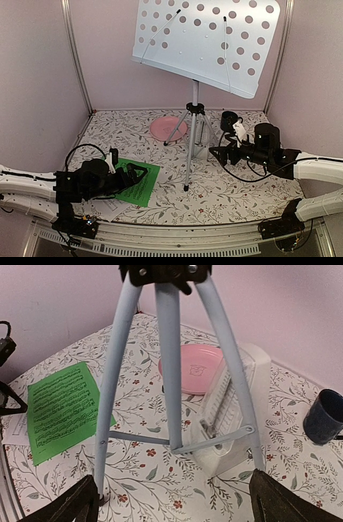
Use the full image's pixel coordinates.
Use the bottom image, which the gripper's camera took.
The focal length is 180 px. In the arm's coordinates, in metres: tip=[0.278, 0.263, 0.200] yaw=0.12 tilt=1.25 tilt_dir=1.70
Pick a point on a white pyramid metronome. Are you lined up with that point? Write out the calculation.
White pyramid metronome: at (260, 385)
Going straight down, the gripper lands at: (180, 521)
Gap right in the picture: about 0.092 m
Gap up in the picture: about 0.102 m
Picture right, in the arm's axes = (cos(yaw), sin(yaw)) = (cos(0.12), sin(0.12)) = (0.993, 0.120)
Picture up, in the arm's axes = (-sin(yaw), cos(yaw)) = (-0.120, 0.993)
Move = gap right * picture right + gap up * picture up = 0.092 * (0.993, 0.120) + 0.102 * (-0.120, 0.993) = (0.079, 0.112) m
Goal = tip + move = (0.278, 0.263) + (0.079, 0.112) = (0.357, 0.375) m
Length of the move = sqrt(0.079^2 + 0.112^2) = 0.137 m
Lined up (within 0.02 m)? 0.137 >= 0.02, so no
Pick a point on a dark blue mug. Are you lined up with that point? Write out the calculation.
Dark blue mug: at (324, 417)
Going straight down, the gripper lands at: (180, 521)
Gap right in the picture: about 0.271 m
Gap up in the picture: about 0.114 m
Picture right, in the arm's axes = (cos(yaw), sin(yaw)) = (cos(0.12), sin(0.12)) = (0.993, 0.120)
Picture up, in the arm's axes = (-sin(yaw), cos(yaw)) = (-0.120, 0.993)
Move = gap right * picture right + gap up * picture up = 0.271 * (0.993, 0.120) + 0.114 * (-0.120, 0.993) = (0.255, 0.146) m
Goal = tip + move = (0.278, 0.263) + (0.255, 0.146) = (0.533, 0.409) m
Length of the move = sqrt(0.255^2 + 0.146^2) = 0.294 m
Lined up (within 0.02 m)? 0.294 >= 0.02, so no
